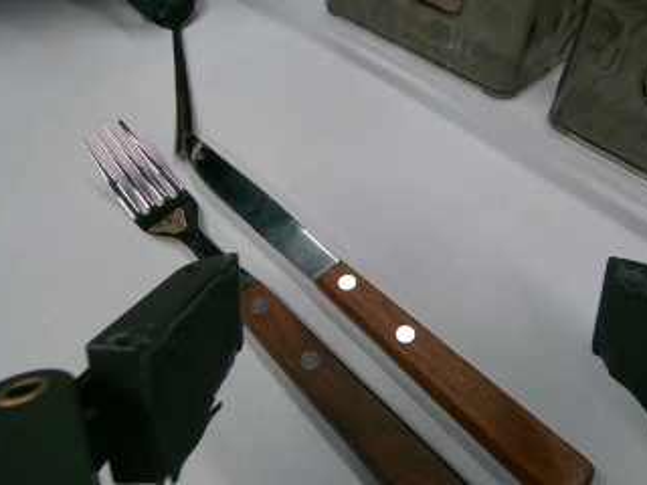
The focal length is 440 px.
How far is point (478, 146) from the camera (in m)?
0.200
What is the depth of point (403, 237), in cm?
17.0
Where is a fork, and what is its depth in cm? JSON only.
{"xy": [401, 461], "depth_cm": 11.3}
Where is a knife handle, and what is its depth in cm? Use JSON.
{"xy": [536, 455], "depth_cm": 11.3}
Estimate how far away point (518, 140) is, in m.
0.202
